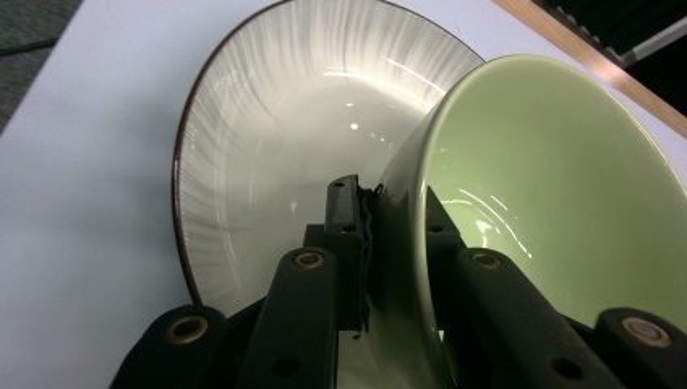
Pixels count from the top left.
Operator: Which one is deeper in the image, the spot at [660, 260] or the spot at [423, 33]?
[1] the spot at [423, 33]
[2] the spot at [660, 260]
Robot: [1] the spot at [423, 33]
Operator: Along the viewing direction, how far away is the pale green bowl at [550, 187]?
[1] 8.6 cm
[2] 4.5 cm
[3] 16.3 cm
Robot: [3] 16.3 cm
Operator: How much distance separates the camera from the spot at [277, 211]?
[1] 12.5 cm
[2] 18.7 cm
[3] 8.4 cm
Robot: [1] 12.5 cm
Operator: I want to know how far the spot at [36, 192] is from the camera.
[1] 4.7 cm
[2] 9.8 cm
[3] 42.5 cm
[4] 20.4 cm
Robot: [2] 9.8 cm
